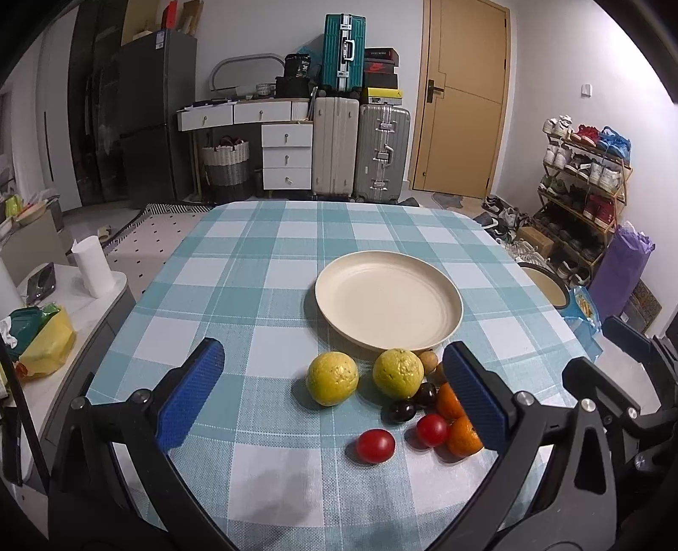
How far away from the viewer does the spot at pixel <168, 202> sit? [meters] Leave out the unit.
1.66
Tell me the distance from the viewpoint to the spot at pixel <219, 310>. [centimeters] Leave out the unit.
32
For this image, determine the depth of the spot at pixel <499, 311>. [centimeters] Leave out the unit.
35
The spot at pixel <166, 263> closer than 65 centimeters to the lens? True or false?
True.
